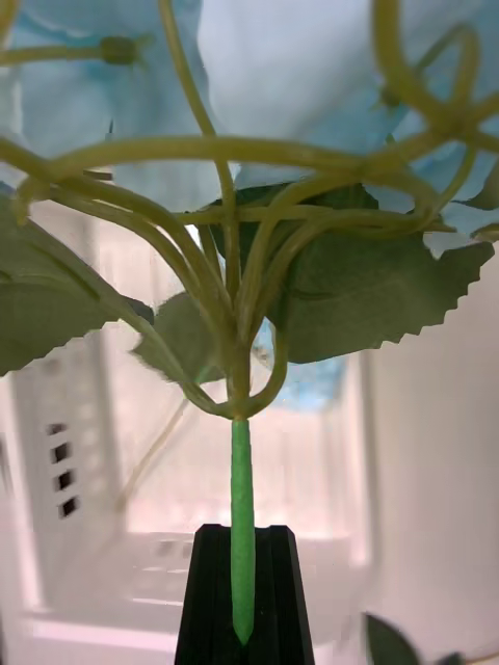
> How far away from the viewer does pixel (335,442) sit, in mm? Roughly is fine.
368 millimetres.
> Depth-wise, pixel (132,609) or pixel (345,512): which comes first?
Pixel (132,609).
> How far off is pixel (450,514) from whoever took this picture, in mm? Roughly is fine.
361 millimetres.
